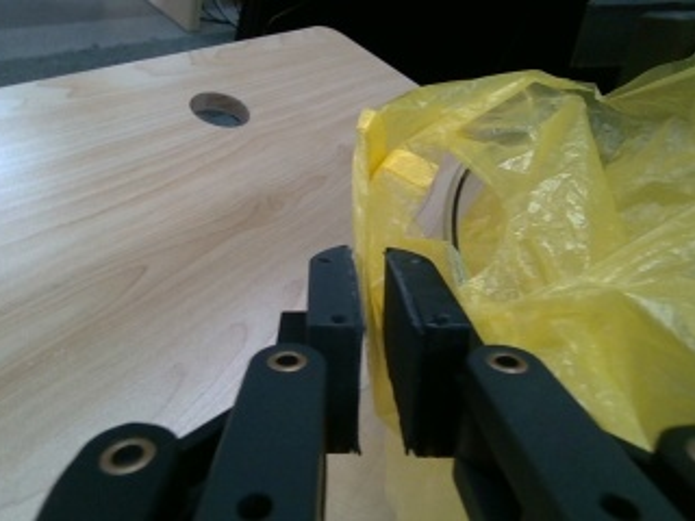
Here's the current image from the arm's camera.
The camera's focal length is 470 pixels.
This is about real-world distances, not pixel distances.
Operator: How far are point <196, 348> and point <87, 44> from each other?
Robot: The actual distance between point <196, 348> and point <87, 44> is close to 66.1 inches.
Operator: is point <87, 44> further away than 28 inches from cam
(Y/N)
Robot: Y
Operator: Along the viewing direction, how far away is point <44, 146>?
Robot: Looking through the camera, point <44, 146> is about 11.6 inches away.
Operator: closer one? point <129, 218> / point <283, 144>
Robot: For point <129, 218> versus point <283, 144>, closer to the camera is point <129, 218>.
Operator: Not the pixel distance, the real one: how far is point <283, 144> from point <407, 274>?
Robot: The Euclidean distance from point <283, 144> to point <407, 274> measures 12.3 inches.
Operator: What's the distance from my viewpoint to point <281, 140>?
Robot: The scene depth at point <281, 140> is 15.2 inches.
Operator: Could you work out the distance between point <129, 218> and point <44, 146>?
Robot: Between point <129, 218> and point <44, 146>, the distance is 3.2 inches.
